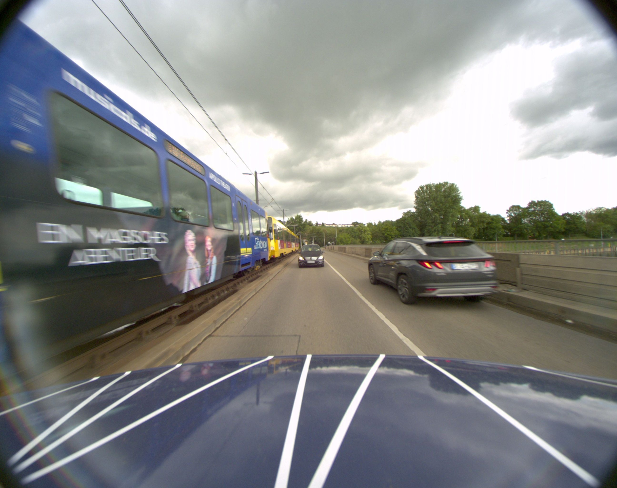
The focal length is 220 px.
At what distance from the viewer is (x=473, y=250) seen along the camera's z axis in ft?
12.7

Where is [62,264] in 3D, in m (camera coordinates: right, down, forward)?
(-2.41, 0.18, 2.12)

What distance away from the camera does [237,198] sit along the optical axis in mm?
7679

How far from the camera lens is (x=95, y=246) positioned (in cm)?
246

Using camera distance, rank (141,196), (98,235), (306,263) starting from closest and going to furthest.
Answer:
(98,235) < (141,196) < (306,263)

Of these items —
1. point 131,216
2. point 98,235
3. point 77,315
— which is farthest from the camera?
point 131,216

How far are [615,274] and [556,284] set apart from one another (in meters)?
0.93

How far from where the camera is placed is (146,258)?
3.19 meters

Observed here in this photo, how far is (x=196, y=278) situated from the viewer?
462 centimetres

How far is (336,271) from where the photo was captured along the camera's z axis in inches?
488

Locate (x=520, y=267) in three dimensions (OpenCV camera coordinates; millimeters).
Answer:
(3365, 332, 3456)

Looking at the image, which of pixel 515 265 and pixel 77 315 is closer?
pixel 77 315

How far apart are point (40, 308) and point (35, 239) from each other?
60cm

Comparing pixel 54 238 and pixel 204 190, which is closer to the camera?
pixel 54 238

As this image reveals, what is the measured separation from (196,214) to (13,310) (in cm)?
823

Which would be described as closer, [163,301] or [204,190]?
[163,301]

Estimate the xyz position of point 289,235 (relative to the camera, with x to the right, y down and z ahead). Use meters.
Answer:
(-2.46, -1.25, 25.69)

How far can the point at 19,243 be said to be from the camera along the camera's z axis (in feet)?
5.89

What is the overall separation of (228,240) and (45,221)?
176 inches

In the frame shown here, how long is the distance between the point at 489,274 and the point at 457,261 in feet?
1.53

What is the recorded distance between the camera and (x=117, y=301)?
2694 mm

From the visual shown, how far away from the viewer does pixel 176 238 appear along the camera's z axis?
13.0ft

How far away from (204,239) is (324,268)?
9930mm
